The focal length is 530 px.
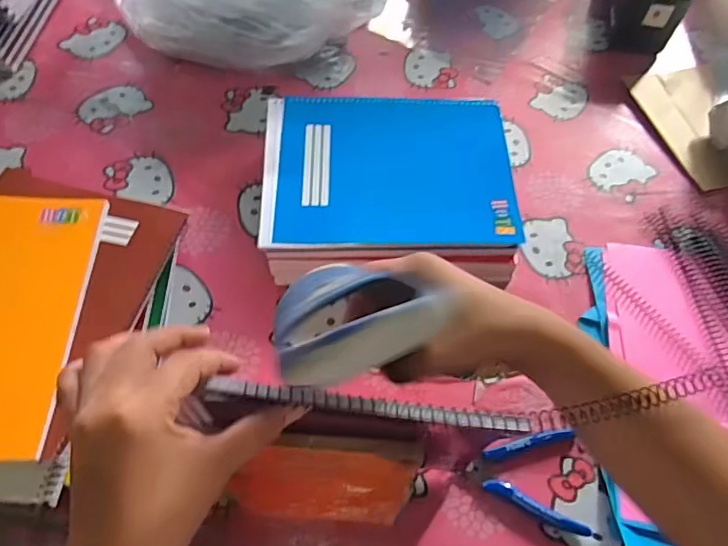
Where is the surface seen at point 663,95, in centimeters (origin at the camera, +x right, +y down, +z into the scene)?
(41.5, -24.6, 72.8)

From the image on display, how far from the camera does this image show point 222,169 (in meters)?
0.64

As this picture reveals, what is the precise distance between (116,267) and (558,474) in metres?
0.45

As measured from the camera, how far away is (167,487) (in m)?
0.25

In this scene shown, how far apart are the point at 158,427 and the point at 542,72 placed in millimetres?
696

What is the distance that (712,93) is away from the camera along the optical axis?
743 millimetres

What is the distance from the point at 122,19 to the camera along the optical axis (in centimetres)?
76.0

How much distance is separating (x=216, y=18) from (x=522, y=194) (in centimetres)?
43.0

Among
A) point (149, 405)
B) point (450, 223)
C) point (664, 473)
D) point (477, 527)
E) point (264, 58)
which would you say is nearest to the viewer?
point (149, 405)

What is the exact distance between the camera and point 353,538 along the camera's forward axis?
44.1cm

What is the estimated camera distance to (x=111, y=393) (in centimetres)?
25.9

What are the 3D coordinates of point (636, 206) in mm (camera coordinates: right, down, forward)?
(326, -80, 631)

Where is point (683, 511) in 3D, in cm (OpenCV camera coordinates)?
(18.1, 13.5, 29.8)

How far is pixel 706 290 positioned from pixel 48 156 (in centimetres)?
76.4

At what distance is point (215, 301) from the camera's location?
55.0cm

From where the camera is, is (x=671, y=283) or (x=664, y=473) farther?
(x=671, y=283)

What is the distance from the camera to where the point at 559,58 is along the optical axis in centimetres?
76.7

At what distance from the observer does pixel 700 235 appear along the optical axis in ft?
1.98

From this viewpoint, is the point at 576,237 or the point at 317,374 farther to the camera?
the point at 576,237

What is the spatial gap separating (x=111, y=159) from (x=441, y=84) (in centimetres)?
43.2

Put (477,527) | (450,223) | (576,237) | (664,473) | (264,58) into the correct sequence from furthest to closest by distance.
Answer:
(264,58) > (576,237) > (450,223) > (477,527) > (664,473)

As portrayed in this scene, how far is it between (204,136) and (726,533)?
0.63 m
